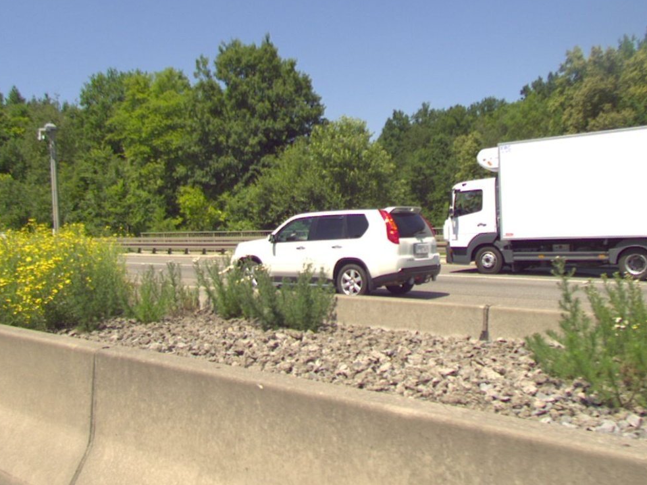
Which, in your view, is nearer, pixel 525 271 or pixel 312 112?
pixel 525 271

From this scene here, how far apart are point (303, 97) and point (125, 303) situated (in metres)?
32.4

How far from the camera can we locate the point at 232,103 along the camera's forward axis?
3959 centimetres

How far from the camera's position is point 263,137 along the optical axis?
3567 centimetres

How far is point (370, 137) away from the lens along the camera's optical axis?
106 ft

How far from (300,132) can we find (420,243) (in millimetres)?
26419

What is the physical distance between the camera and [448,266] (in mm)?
11108

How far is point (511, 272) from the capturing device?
10.4m

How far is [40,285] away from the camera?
5237 millimetres

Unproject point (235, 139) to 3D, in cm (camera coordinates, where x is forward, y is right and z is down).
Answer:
(3498, -471, -541)

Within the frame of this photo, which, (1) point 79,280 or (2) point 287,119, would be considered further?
(2) point 287,119

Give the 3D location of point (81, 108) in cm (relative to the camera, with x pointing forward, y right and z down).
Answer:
(6568, -2468, -1322)

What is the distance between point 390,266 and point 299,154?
2133 cm

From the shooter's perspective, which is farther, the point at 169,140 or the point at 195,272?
the point at 169,140

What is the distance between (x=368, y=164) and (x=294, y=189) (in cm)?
359

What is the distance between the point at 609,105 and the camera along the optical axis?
5632cm

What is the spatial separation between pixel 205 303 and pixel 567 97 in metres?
61.1

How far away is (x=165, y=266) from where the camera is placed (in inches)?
245

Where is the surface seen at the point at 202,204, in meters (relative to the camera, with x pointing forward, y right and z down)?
(36.36, -6.77, -2.05)

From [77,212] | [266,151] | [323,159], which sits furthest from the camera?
[77,212]

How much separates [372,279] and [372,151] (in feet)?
63.6

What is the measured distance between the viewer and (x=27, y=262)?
5.31 m

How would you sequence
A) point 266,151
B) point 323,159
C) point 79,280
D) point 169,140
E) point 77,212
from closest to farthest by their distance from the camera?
point 79,280
point 323,159
point 266,151
point 169,140
point 77,212
